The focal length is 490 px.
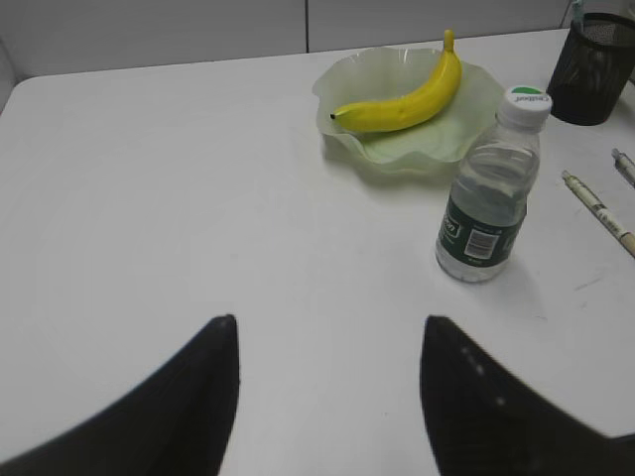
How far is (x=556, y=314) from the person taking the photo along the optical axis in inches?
15.88

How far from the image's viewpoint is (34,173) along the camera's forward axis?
52.7 centimetres

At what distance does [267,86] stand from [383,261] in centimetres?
32.0

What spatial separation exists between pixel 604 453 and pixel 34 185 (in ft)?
1.845

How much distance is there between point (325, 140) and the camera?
0.564 meters

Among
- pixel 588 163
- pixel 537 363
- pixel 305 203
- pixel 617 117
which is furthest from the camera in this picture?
pixel 617 117

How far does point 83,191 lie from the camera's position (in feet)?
1.662

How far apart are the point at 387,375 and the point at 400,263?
109mm

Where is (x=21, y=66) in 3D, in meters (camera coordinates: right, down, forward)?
(-0.392, -0.203, 0.651)

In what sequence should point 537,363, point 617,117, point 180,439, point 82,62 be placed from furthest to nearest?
point 82,62, point 617,117, point 537,363, point 180,439

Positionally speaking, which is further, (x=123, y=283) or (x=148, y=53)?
(x=148, y=53)

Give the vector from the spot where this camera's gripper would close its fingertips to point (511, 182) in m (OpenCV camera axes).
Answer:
(0.134, -0.058, 0.225)

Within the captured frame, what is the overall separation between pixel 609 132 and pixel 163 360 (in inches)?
21.31

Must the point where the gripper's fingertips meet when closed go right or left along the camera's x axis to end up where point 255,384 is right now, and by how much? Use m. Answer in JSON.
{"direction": "left", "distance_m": 0.048}

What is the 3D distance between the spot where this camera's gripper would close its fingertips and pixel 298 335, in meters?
0.276

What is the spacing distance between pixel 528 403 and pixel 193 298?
363mm

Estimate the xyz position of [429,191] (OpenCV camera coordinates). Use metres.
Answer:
(0.115, -0.029, 0.503)

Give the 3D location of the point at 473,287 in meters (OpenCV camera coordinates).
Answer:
(0.134, 0.058, 0.421)

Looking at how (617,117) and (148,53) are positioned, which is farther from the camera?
(148,53)

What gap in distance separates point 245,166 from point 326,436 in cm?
29.9

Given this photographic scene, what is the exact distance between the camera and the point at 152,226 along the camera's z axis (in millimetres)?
472

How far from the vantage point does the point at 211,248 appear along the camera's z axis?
452 millimetres

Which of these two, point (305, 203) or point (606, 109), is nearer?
point (305, 203)

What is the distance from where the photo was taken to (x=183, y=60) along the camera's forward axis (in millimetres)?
687

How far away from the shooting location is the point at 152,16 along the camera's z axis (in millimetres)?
636

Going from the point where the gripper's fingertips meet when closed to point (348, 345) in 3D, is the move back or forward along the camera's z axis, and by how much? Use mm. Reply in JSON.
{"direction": "forward", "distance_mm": 263}

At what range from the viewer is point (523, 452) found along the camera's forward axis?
2.59 inches
